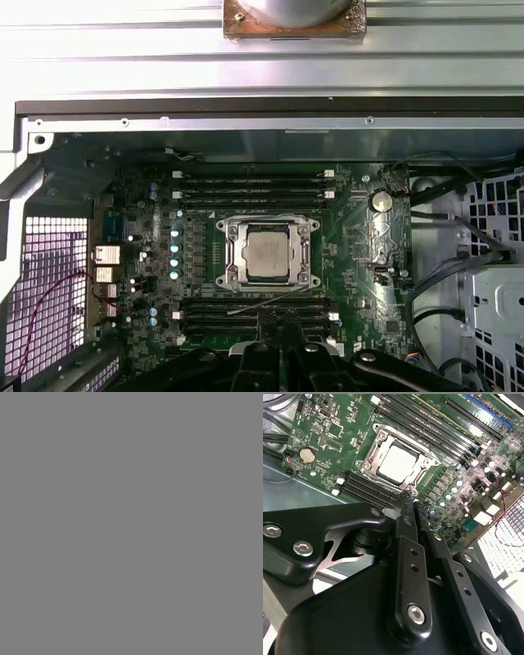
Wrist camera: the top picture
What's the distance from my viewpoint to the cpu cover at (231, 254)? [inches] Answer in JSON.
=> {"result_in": 12.6}
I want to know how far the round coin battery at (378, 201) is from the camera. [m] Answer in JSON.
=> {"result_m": 0.320}
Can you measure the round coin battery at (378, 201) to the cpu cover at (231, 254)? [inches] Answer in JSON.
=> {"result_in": 6.1}
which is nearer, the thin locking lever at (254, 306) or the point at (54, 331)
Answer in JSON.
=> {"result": "point at (54, 331)"}
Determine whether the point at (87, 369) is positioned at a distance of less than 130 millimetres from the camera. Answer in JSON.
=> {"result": false}
